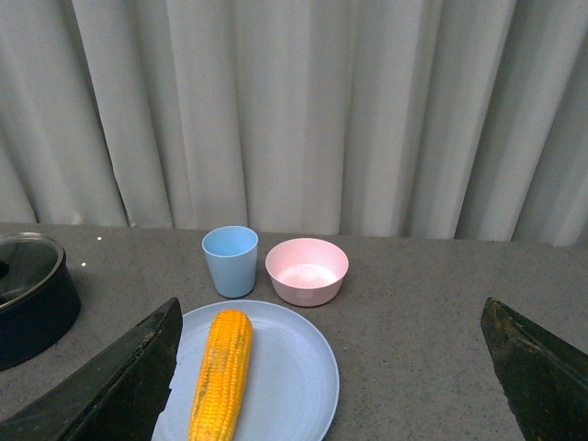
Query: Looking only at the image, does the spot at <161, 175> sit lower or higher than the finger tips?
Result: higher
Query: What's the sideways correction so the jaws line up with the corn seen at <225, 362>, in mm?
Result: left by 79
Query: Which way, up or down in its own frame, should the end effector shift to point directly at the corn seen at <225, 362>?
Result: down
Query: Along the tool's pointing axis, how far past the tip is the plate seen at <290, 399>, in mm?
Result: 166
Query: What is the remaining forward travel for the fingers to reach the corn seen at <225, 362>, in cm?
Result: 18
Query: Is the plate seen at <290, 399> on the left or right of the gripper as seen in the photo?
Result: left
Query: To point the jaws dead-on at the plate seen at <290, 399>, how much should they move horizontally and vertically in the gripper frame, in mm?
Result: left by 12, then down by 284
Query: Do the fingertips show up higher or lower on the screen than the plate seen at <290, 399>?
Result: higher
